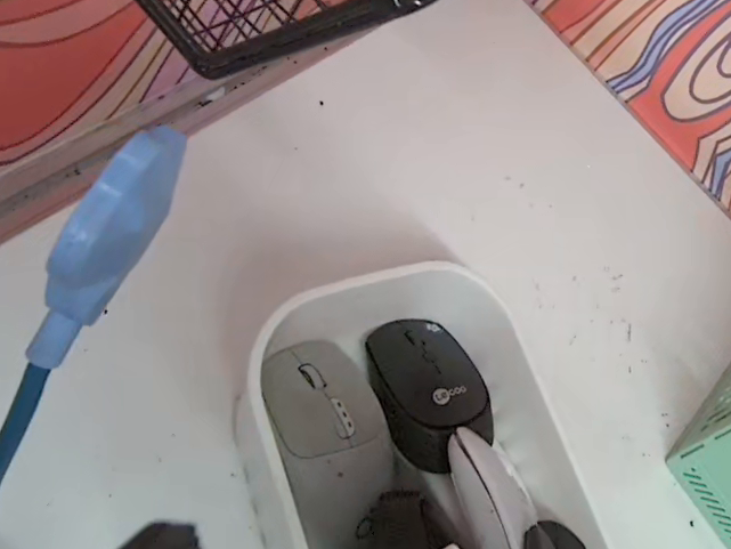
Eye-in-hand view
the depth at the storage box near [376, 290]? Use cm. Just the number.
47.7

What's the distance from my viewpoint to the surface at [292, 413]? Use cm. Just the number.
43.0

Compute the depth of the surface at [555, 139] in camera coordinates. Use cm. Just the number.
66.0

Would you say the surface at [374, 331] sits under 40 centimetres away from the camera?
No

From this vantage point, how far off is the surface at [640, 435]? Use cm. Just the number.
54.9

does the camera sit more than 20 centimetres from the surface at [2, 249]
Yes

